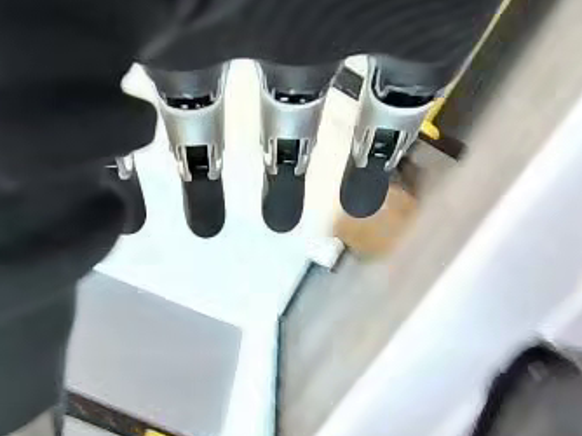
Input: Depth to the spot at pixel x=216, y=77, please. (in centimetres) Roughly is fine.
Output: 13 cm.
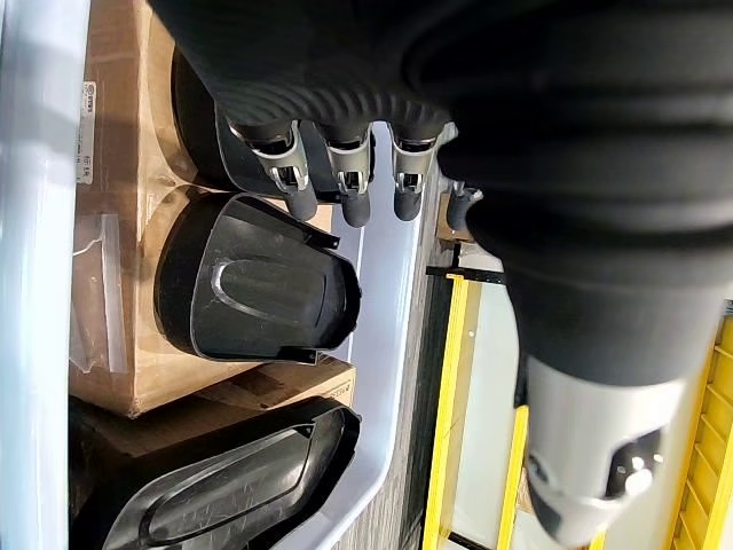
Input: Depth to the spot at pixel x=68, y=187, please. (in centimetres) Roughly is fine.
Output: 13 cm.
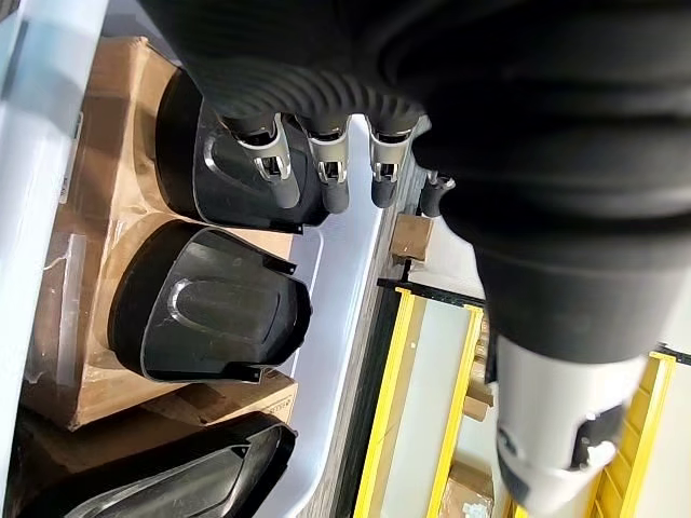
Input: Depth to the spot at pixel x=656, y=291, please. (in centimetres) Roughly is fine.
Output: 5 cm.
